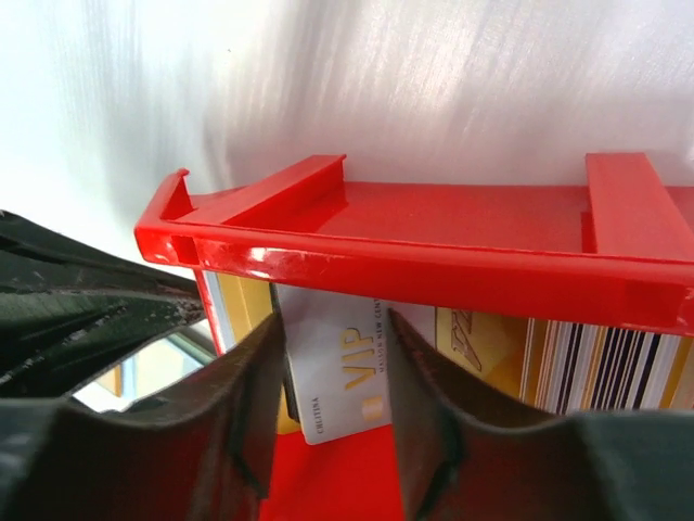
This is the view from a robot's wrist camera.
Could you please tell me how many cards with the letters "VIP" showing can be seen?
One card with the letters "VIP" is visible.
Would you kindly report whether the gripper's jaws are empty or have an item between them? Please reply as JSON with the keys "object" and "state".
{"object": "gripper jaws", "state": "item between them"}
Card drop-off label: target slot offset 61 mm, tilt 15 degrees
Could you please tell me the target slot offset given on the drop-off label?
61 mm
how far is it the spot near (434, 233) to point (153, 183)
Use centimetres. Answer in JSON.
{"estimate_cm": 15.8}
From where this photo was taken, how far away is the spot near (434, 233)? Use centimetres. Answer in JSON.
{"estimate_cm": 10.1}
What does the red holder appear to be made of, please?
The red holder appears to be made of shiny plastic.
